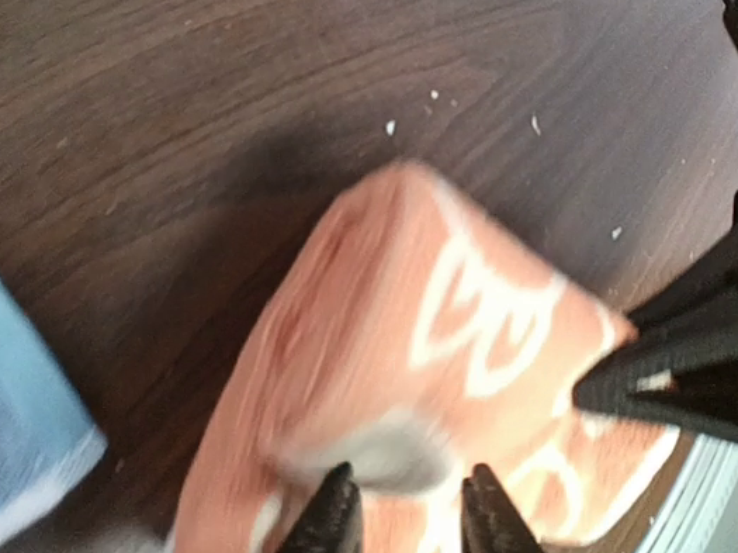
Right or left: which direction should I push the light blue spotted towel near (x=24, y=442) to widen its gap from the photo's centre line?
left

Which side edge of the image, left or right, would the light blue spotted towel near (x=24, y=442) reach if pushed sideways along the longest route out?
right

